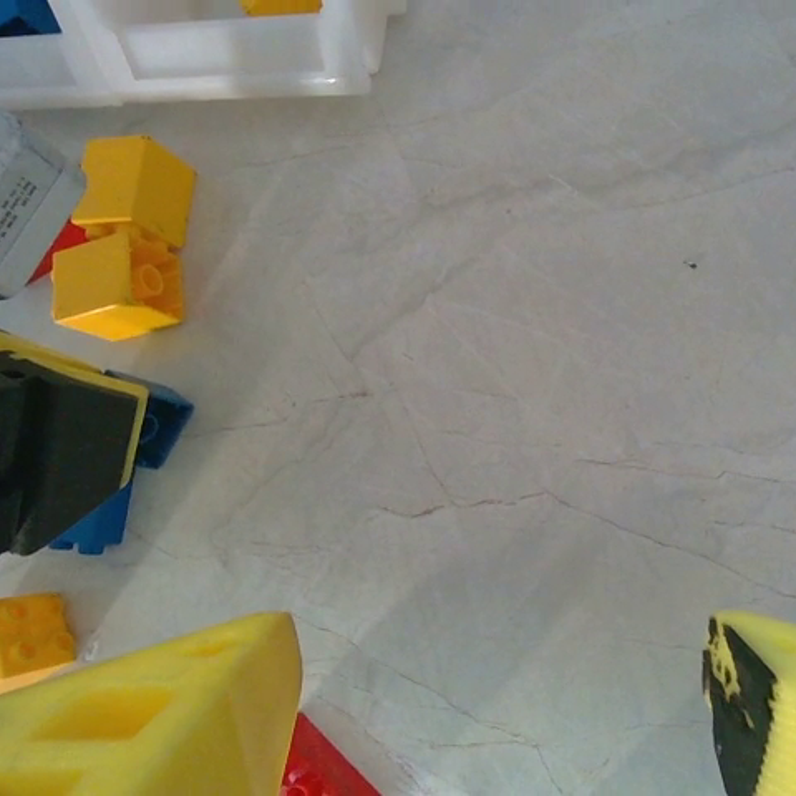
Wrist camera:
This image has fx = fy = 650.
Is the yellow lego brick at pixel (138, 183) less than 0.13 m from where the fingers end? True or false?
false
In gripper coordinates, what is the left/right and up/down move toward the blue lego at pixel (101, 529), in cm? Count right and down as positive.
-16.3, 9.4
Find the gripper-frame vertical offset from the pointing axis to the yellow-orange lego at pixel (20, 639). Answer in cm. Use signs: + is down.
12.4
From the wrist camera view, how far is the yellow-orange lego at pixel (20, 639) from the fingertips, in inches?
10.0
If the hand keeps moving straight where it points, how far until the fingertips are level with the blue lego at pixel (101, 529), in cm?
14.9
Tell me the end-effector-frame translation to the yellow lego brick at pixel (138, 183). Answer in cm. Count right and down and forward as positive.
-14.9, -3.5, 21.4
